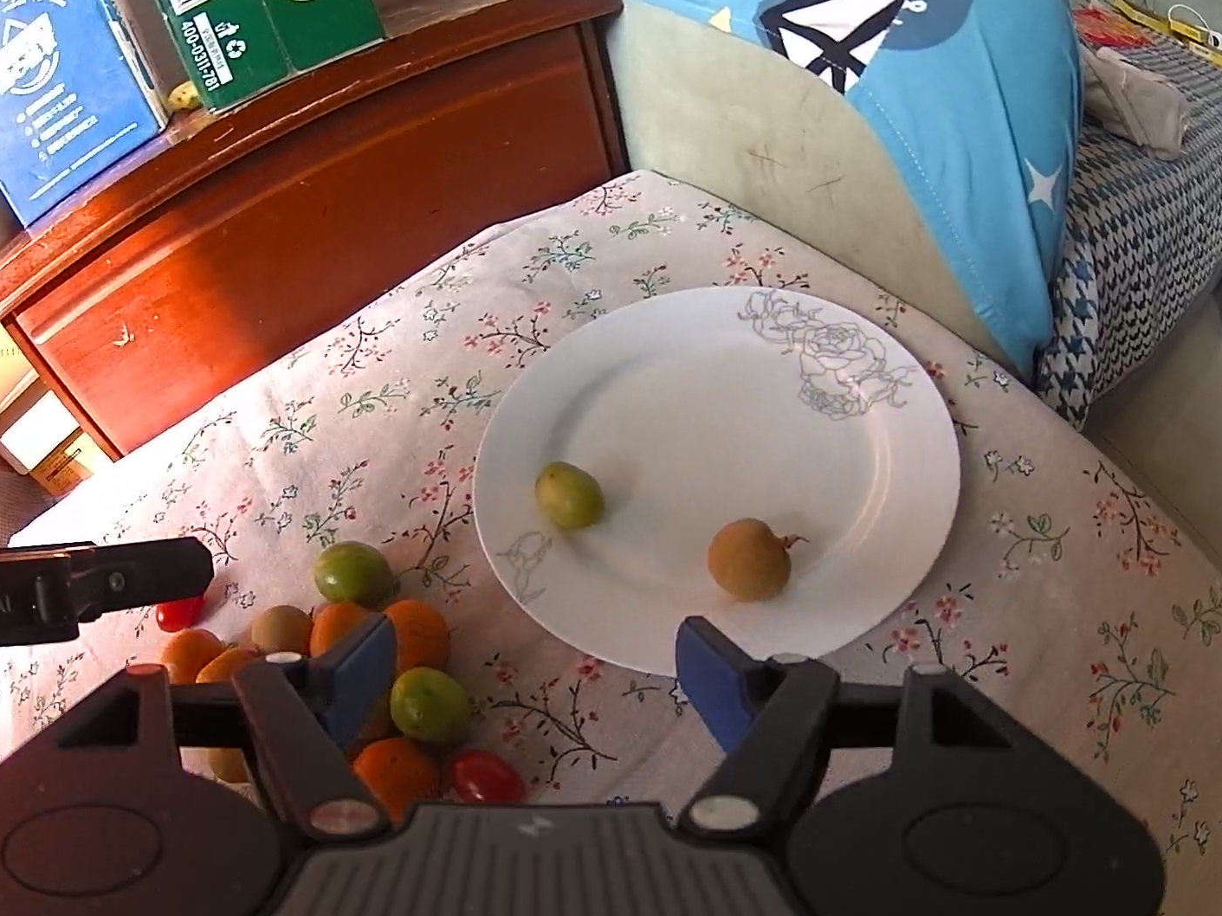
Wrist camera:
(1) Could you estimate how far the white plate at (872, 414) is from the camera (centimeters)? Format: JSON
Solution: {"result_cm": 24.6}
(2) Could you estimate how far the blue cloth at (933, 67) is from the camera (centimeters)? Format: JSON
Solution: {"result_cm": 18.6}
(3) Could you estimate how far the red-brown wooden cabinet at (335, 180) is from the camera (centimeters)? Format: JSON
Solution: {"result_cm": 36.7}
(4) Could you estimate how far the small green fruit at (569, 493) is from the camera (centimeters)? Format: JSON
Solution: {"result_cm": 24.6}
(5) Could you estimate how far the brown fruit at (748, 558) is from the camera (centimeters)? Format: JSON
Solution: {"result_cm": 20.3}
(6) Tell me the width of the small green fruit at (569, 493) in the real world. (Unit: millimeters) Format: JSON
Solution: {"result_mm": 30}
